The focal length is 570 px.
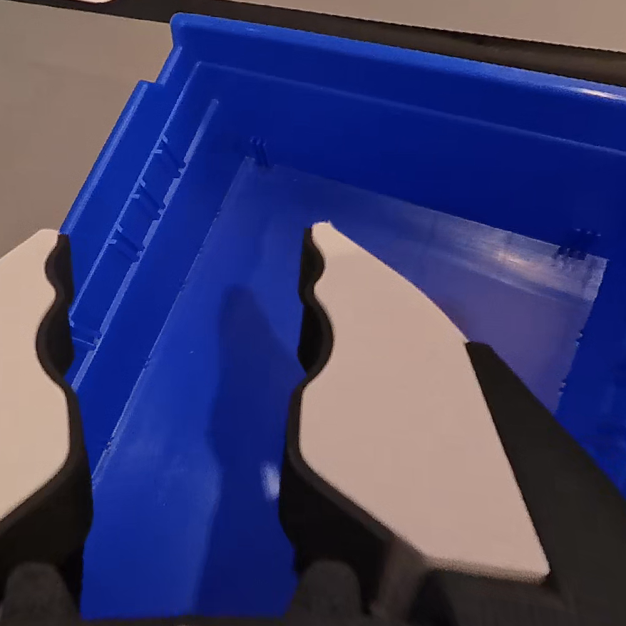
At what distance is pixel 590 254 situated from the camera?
0.948ft

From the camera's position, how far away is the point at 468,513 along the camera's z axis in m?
0.075

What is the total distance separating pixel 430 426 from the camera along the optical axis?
0.278ft

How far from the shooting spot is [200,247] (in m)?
0.313

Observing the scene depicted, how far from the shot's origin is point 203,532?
27.8cm

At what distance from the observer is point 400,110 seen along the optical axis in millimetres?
241

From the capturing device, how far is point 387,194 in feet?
1.004

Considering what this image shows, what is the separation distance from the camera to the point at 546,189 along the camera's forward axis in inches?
10.12
